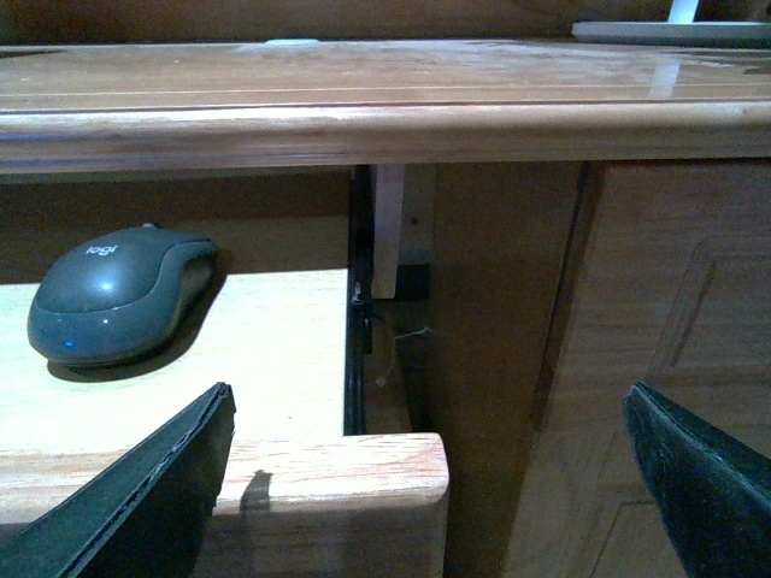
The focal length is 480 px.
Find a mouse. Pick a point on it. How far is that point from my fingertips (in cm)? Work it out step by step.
Where the fingertips would meet: at (423, 402), depth ≈ 10.0 cm
Mouse: at (113, 300), depth ≈ 17.0 cm
Ahead = object depth − fingertip depth = 17.0 − 10.0 = 7.0 cm
Right of the fingertips ≈ -10.5 cm
Down from the fingertips ≈ -2.0 cm
Distance = √(ahead² + right² + down²) = √(7.0² + (-10.5)² + (-2.0)²) = 12.8 cm
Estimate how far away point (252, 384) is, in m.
0.17
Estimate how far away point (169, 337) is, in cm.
18.8
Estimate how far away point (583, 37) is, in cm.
55.2
